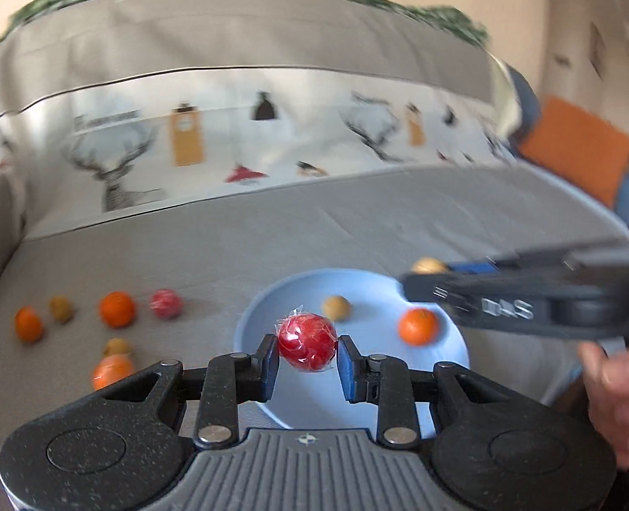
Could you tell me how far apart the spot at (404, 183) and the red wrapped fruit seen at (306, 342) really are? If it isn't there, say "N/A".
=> about 22.4 inches
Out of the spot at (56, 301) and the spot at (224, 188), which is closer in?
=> the spot at (56, 301)
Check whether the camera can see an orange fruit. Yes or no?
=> yes
